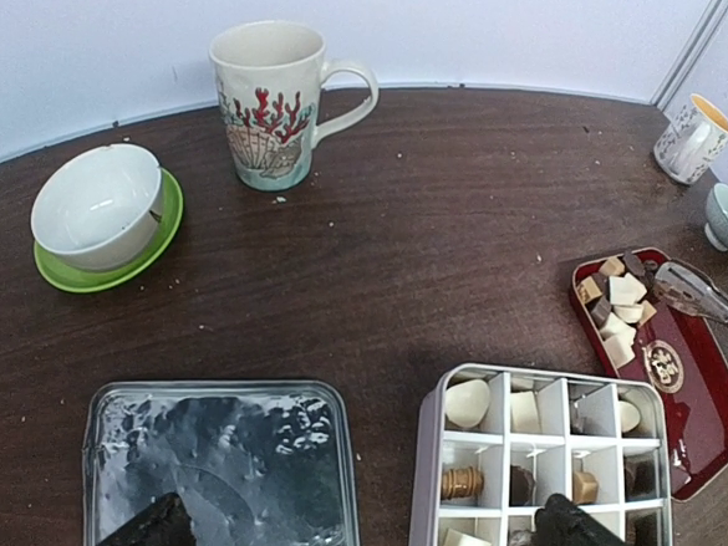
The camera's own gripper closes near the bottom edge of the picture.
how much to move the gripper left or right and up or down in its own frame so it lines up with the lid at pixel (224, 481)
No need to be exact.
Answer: left 93 millimeters, then down 126 millimeters
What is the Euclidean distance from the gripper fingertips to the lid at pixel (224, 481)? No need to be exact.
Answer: 198 millimeters
